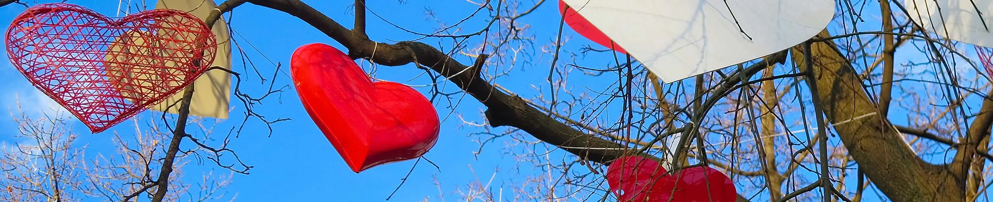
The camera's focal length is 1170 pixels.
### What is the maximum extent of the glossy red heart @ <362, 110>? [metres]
0.39

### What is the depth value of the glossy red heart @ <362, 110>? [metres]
2.79

